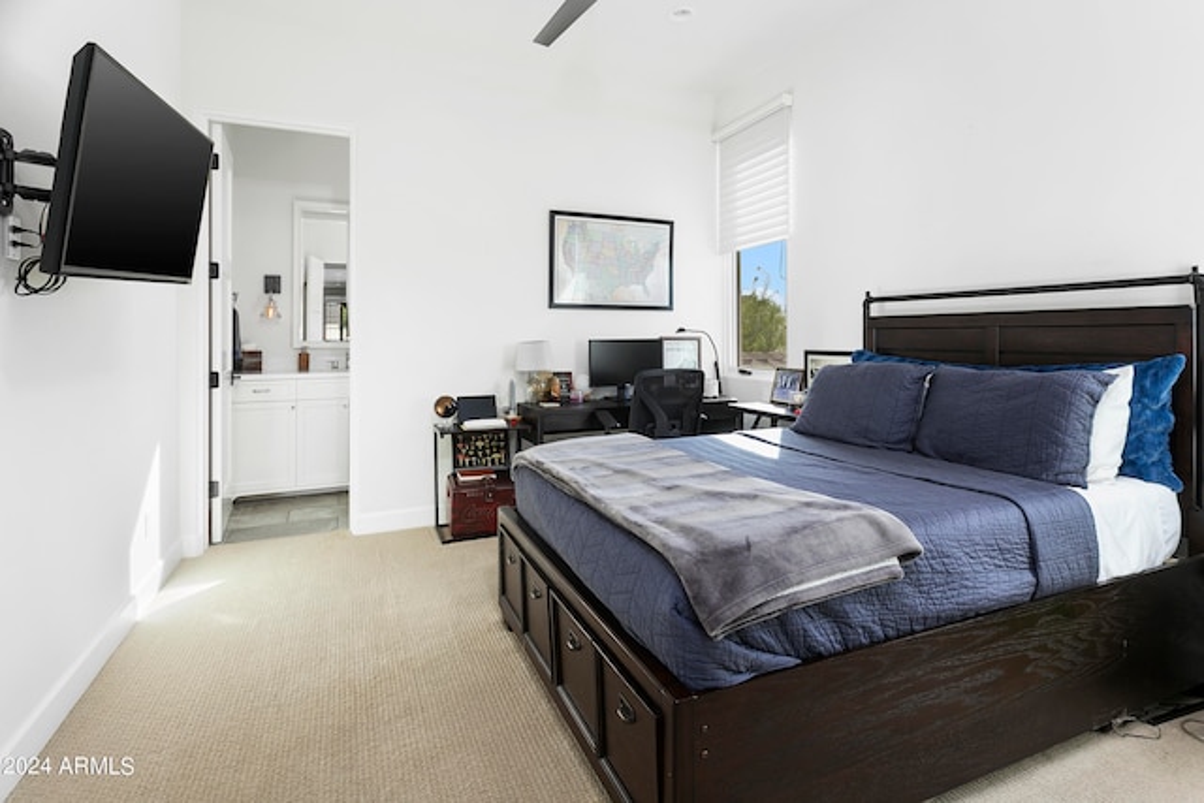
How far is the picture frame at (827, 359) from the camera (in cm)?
388.5
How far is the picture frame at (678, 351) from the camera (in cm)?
470.5
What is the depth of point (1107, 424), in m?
2.087
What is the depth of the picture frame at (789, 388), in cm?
405.1
